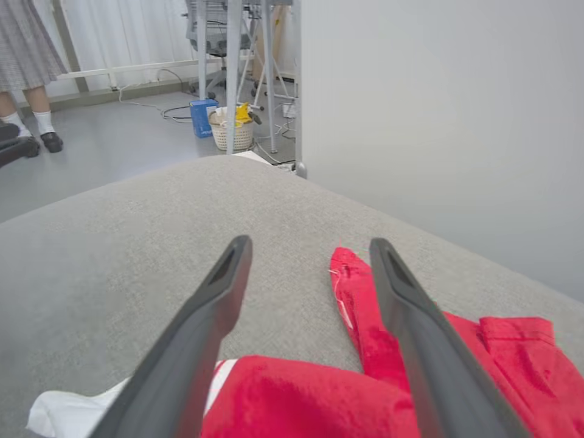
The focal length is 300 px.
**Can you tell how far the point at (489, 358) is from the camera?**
20.1 centimetres.

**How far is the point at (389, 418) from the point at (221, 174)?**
46.3 centimetres.

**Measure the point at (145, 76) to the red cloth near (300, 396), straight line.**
328.3 centimetres.

